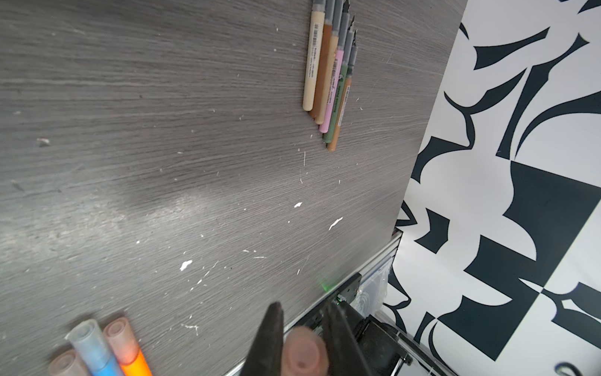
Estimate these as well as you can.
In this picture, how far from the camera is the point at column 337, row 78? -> Roughly 25.7 cm from the viewpoint.
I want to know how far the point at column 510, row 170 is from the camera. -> 50.4 cm or so.
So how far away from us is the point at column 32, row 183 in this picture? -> Roughly 13.0 cm.
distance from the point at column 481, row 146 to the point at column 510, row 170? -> roughly 6.7 cm
